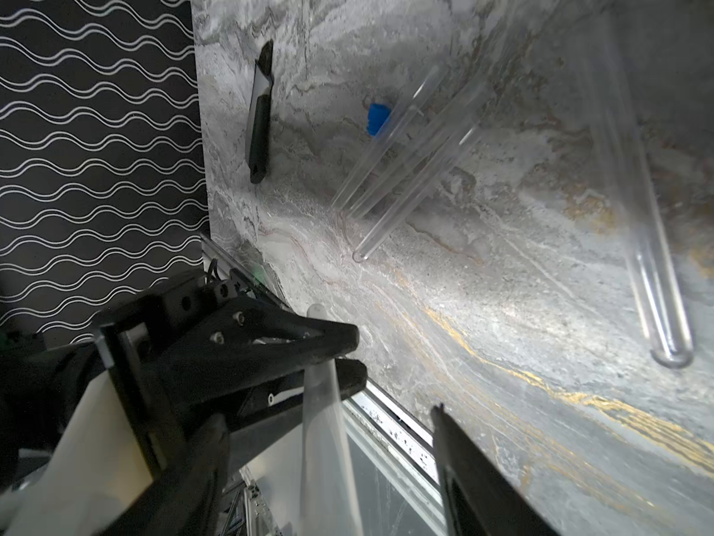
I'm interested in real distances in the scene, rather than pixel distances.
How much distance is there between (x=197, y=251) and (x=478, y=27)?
64.4 cm

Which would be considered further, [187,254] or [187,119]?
[187,254]

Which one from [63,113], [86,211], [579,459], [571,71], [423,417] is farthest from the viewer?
[86,211]

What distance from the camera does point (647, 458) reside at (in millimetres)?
168

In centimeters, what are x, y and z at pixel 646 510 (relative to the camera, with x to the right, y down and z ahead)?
(15.0, 11.8, 17.2)

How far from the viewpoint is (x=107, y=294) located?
1.833 feet

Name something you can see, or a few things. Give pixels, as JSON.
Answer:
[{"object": "tube", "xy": [323, 441]}]

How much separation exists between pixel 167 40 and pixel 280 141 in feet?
1.328

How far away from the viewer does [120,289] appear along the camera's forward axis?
572mm

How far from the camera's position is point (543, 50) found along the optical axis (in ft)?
0.539

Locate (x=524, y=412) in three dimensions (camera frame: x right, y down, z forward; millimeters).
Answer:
(109, 88, 209)

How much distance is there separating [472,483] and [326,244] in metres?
0.277

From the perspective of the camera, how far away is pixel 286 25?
314 mm

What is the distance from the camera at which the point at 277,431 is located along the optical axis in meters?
0.135

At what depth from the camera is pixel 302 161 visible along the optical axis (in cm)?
33.8

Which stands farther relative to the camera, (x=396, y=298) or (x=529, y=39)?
(x=396, y=298)

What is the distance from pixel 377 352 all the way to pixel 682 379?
202 mm

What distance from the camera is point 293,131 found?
13.40 inches
